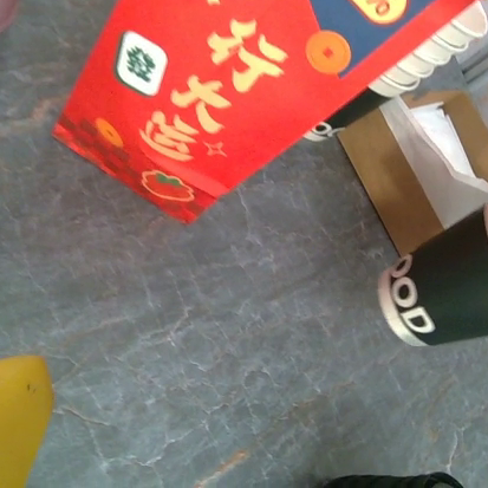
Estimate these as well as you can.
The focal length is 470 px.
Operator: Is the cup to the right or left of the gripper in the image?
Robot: right
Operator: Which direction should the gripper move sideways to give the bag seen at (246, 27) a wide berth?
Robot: right
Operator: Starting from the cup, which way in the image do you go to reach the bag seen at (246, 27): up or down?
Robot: up
